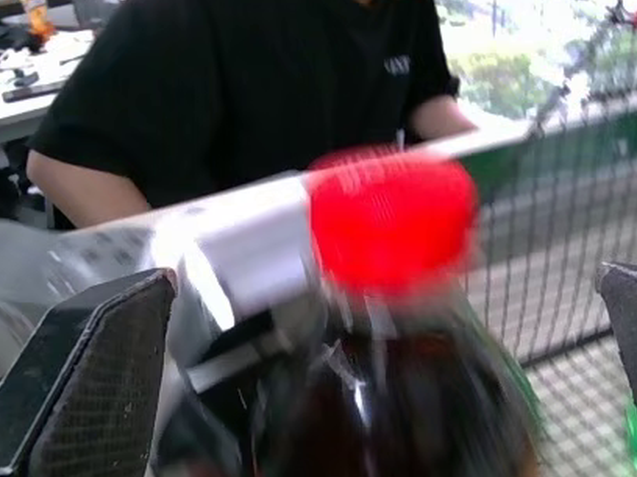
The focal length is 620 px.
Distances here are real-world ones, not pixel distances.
The vector from the spot at (128, 434) to the spot at (194, 35) has a length of 68 cm.
The spot at (172, 116) is at a depth of 71 cm.
The spot at (120, 293) sits 8 cm from the camera.
The spot at (419, 45) is at a depth of 90 cm.
